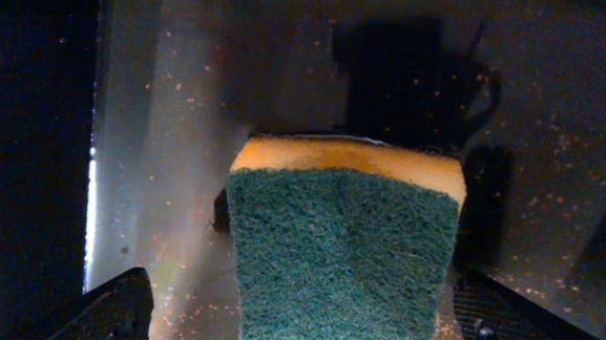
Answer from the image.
Q1. Does the gap between the lens and the green-and-yellow sponge at [342, 252] exceed 2.3 inches?
1. Yes
2. No
A1. 1

Q2. If I'm looking through this camera, how far away is pixel [129, 208]?
1. 2.4 inches
2. 4.7 inches
A2. 2

Q3. What's the straight distance from pixel [109, 263] over to the green-and-yellow sponge at [342, 252]?
1. 1.8 inches
2. 3.7 inches
3. 0.9 inches
A3. 2

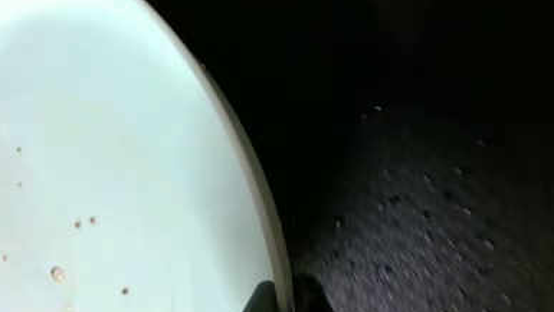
Q4. Does the gap between the lens and pixel [541, 30] exceed 3 inches?
1. Yes
2. No
A4. 1

Q5. If I'm looking through this camera, how far away is pixel [530, 112]?
1. 3.6 inches
2. 5.3 inches
A5. 2

Q6. What's the straight distance from pixel [524, 279] over to pixel [485, 233]?
A6. 0.7 inches

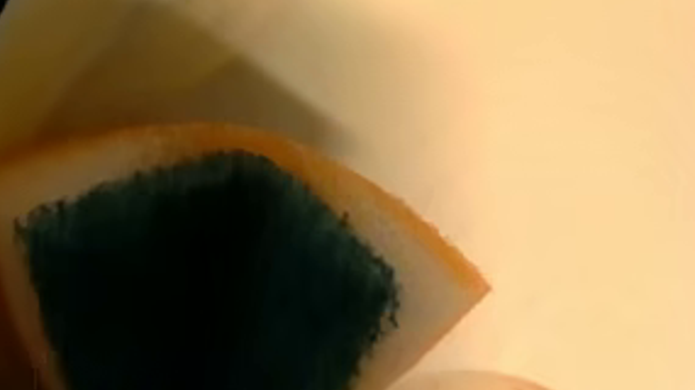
Q7. Does the gap between the lens and the wedge-shaped sponge at [210, 301] exceed 1 inch?
1. No
2. Yes
A7. 2

Q8. If I'm looking through this camera, how far away is pixel [147, 198]?
1. 2.8 inches
2. 8.0 inches
3. 4.8 inches
A8. 1

Q9. What's the straight distance from pixel [293, 213] over to the wedge-shaped sponge at [210, 301]?
1. 1.0 inches
2. 0.4 inches
A9. 2

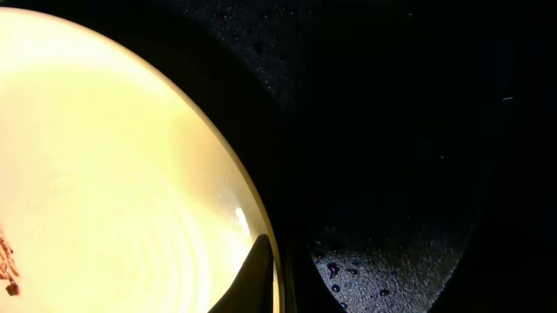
Q10. Does the gap between the lens and the tray floor at [365, 278] exceed 2 inches?
1. Yes
2. No
A10. 1

Q11. If I'm looking through this camera, how far away is pixel [90, 131]?
1. 0.9 inches
2. 2.0 inches
3. 4.2 inches
4. 0.4 inches
A11. 3

Q12. What's the straight distance from pixel [120, 113] over to pixel [291, 29]?
1. 2.6 inches
2. 1.3 inches
3. 0.6 inches
4. 0.3 inches
A12. 1

